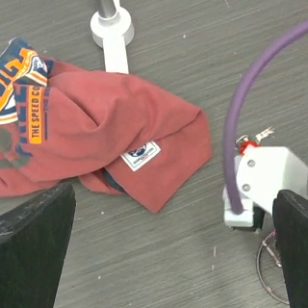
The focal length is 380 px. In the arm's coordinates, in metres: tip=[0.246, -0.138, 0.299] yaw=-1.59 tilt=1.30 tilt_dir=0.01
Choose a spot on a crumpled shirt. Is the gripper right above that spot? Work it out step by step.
Crumpled shirt: at (112, 125)
Where the gripper would land: (201, 272)
Gap right in the image ≈ -0.084 m
Gap up in the image ≈ 0.131 m
Image right, in the arm's axes = (cos(yaw), sin(yaw)) = (cos(-1.59), sin(-1.59)) = (-0.019, -1.000)
Image up, in the arm's axes = (-sin(yaw), cos(yaw)) = (1.000, -0.019)
Move = gap right × image right + gap up × image up = -0.084 × (-0.019, -1.000) + 0.131 × (1.000, -0.019) = (0.133, 0.082) m
Goal = tip + move = (0.246, -0.138) + (0.133, 0.082) = (0.379, -0.056) m
Length of the move = √(0.133² + 0.082²) = 0.156 m
Lined up (within 0.02 m)? 0.156 ≥ 0.02, so no
